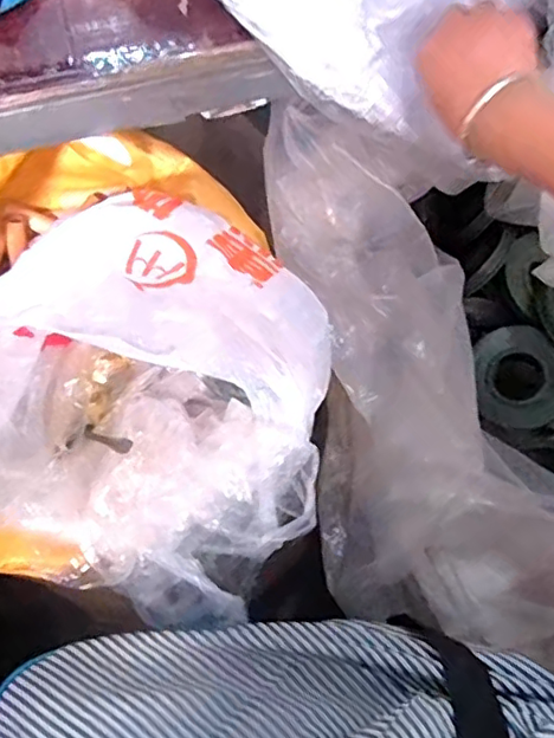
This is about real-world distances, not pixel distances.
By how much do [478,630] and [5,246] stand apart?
2.131ft

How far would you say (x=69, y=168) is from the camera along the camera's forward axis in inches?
29.65

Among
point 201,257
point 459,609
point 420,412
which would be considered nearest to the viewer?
point 201,257

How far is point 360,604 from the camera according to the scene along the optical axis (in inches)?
24.59

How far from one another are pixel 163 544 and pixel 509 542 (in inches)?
13.54

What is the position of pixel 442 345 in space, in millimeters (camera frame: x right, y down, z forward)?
(164, -23, 661)

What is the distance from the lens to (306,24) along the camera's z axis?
21.54 inches

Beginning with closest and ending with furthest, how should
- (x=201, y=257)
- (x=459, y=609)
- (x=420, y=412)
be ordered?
(x=201, y=257)
(x=420, y=412)
(x=459, y=609)

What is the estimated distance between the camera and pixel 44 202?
0.782 meters

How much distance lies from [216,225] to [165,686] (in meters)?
0.350

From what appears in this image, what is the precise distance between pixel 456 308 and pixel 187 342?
0.278m

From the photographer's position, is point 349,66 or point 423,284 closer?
point 349,66

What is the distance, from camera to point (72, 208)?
0.793 metres

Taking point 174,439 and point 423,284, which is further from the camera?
point 423,284

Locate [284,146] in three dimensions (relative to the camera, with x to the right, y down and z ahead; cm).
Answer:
(0.7, -20.6, 61.7)

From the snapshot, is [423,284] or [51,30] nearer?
[51,30]

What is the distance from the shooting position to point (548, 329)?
0.817 metres

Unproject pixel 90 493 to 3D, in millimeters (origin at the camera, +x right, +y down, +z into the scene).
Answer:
(-154, 103, 551)

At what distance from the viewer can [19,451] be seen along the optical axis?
1.907 ft

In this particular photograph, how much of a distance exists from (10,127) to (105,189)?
238 millimetres

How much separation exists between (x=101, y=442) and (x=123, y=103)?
0.291 m

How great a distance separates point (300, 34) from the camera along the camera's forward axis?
546mm

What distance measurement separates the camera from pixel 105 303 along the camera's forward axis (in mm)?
537
